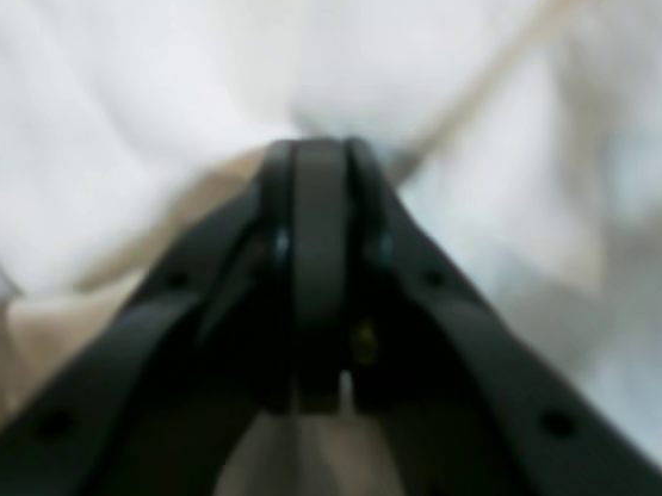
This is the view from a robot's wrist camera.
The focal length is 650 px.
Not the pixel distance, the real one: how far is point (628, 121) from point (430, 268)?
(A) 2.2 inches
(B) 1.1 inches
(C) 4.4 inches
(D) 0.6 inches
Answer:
A
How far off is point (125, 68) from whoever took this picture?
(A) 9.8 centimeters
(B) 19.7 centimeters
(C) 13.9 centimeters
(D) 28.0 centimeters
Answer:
C
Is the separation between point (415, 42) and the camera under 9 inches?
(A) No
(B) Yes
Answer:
B
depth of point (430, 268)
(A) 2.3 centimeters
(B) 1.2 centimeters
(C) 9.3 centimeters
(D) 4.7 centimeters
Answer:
C
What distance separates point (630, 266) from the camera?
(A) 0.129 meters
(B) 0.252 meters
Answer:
A
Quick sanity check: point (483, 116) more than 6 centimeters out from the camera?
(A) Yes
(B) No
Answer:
A
